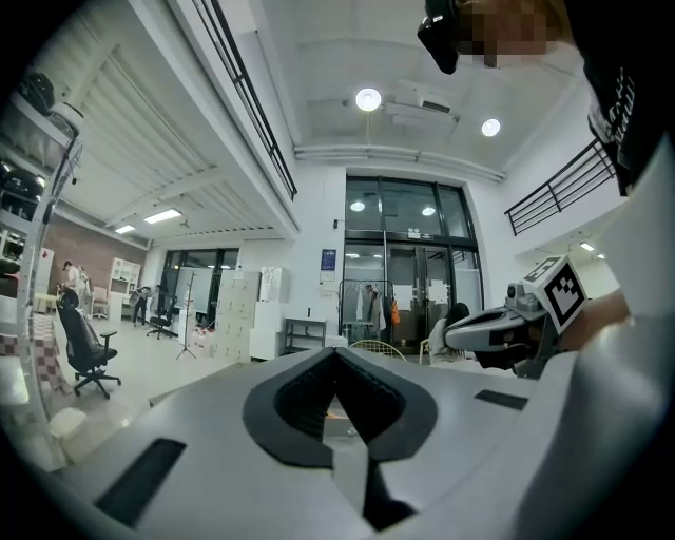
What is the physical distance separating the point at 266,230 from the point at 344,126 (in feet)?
11.545

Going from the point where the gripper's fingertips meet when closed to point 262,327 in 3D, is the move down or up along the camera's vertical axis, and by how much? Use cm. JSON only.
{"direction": "down", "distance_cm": 93.9}

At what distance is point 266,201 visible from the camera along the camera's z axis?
2002 millimetres

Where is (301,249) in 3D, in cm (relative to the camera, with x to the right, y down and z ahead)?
(-69.8, -44.8, 331.2)

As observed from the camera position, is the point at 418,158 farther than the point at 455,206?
No

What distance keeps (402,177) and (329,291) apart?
364.1 centimetres

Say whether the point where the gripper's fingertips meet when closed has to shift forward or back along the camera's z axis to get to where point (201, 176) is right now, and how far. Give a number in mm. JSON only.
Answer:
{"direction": "forward", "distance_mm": 1464}

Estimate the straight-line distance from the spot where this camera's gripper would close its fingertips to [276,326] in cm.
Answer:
277.3

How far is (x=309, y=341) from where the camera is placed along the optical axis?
9.340 feet

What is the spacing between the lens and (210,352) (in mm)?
2585

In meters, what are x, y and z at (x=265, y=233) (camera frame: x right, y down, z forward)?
(-1.525, -0.821, 3.325)

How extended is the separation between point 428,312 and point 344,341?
10.751ft

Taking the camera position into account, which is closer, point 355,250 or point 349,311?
point 349,311

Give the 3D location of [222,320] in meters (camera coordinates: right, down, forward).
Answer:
(-2.196, 0.973, 2.680)

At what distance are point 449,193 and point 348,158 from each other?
3.104 metres

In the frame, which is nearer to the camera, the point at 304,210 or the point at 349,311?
the point at 349,311

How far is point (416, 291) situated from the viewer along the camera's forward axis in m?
3.238

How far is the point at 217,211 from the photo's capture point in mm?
2582

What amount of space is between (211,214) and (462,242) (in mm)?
5760

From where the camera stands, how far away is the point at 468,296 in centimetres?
315.0

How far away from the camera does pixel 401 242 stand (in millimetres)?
3462

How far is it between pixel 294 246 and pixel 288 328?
169.6 centimetres

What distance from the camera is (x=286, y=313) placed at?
2.856 m

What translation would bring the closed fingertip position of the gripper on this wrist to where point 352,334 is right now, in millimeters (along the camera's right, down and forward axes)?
(369, 1249, 2967)

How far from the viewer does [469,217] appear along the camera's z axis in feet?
11.527
